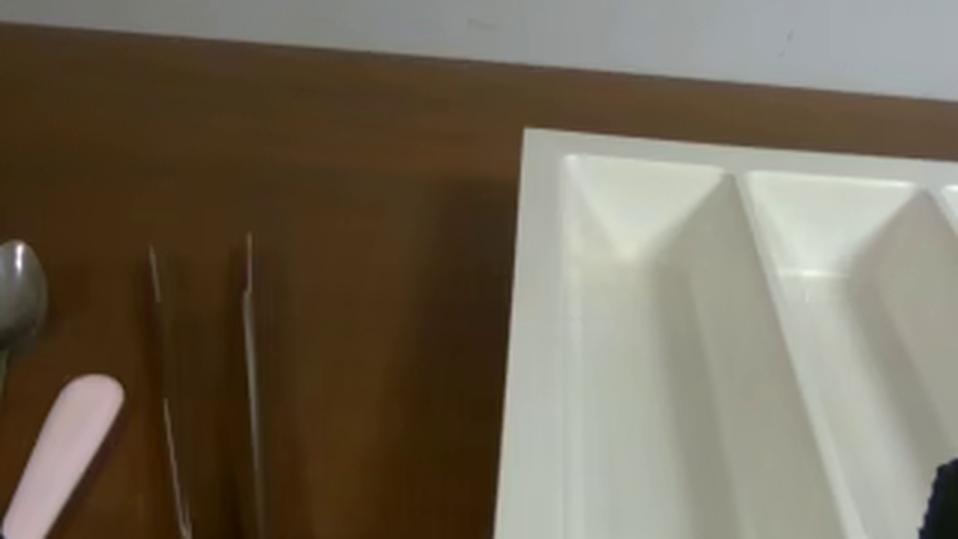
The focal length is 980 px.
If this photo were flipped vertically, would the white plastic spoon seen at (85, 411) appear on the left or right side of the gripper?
left
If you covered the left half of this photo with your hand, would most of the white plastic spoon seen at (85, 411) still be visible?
no
